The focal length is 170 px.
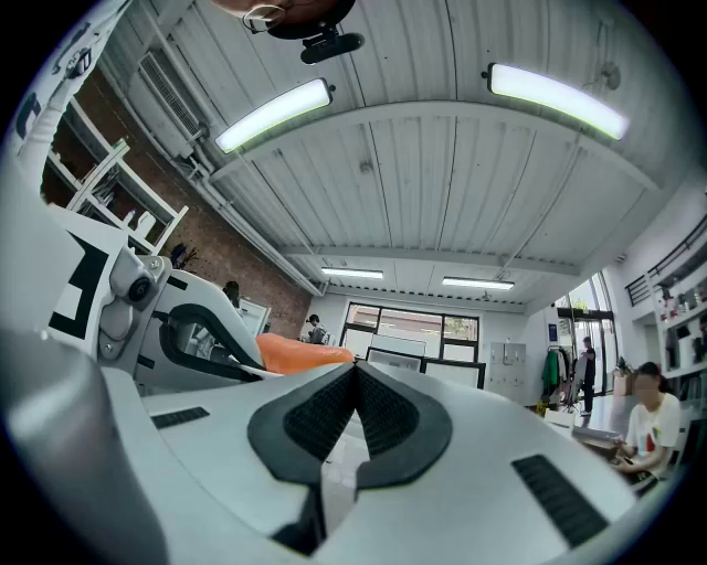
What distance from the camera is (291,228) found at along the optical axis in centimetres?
282.7

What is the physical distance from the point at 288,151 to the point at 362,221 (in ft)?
4.300

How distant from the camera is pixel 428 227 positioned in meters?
2.122

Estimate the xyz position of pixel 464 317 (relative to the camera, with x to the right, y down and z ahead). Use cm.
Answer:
(290.7, 100.6, 391.0)

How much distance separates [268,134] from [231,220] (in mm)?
1510

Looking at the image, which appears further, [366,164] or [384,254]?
[384,254]

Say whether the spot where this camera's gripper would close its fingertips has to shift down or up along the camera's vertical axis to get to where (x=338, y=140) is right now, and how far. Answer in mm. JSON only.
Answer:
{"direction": "up", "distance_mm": 1420}

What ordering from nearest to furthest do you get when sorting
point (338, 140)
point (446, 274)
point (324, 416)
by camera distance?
point (324, 416), point (338, 140), point (446, 274)

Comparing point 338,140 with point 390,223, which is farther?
point 390,223

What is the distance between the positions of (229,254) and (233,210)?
0.791m

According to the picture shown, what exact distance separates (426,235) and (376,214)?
79.4 cm

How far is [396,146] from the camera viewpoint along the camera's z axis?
4.261 ft

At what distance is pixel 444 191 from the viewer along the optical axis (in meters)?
1.580

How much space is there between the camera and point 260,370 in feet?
0.393

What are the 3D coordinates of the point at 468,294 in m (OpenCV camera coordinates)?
(2.720, 0.350, 3.526)

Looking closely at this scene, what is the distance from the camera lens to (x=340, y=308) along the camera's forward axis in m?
4.647

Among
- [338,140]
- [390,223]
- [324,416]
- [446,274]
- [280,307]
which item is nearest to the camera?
[324,416]

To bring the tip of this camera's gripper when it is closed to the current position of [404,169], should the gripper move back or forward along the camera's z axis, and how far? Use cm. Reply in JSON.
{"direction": "forward", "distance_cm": 138.6}

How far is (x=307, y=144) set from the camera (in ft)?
4.651

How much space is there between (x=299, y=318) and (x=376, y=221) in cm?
343.6

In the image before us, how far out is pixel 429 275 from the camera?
3.221 metres

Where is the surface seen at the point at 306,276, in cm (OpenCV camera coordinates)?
(-137.3, -8.7, 459.2)

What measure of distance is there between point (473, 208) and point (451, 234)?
0.516m

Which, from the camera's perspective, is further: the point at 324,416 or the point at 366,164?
the point at 366,164

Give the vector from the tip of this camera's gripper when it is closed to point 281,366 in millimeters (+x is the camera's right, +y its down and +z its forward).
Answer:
(-59, 25, 25)

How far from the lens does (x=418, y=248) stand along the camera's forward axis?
8.341ft

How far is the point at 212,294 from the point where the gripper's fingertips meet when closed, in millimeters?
118
